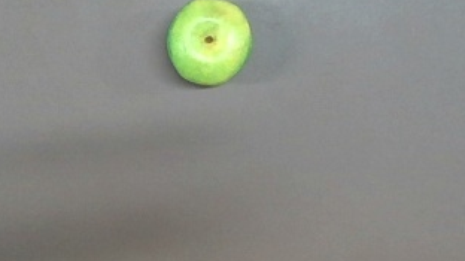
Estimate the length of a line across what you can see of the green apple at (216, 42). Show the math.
True size ~ 7.7 cm
Endpoints: (167, 42), (251, 42)
Size in pixels = 251 - 167 = 84 px
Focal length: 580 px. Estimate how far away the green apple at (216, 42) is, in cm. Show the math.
Distance from the camera = focal length * true size / size in pixels = 580 * 7.7 / 84 = 53.2 cm
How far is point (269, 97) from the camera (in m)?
0.592
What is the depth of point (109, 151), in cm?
60.6
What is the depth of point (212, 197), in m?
0.613
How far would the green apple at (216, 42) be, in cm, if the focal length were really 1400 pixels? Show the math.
Distance from the camera = focal length * true size / size in pixels = 1400 * 7.7 / 84 = 128.3 cm
